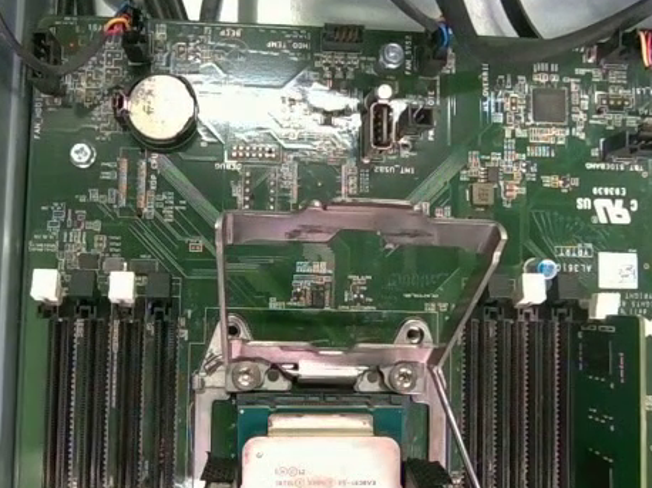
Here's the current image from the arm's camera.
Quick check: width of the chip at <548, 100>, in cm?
1.2 cm

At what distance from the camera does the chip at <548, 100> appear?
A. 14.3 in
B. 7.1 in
B

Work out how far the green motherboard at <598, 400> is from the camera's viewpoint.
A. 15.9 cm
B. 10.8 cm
A

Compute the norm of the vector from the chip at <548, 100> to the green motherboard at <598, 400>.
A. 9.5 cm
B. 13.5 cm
A

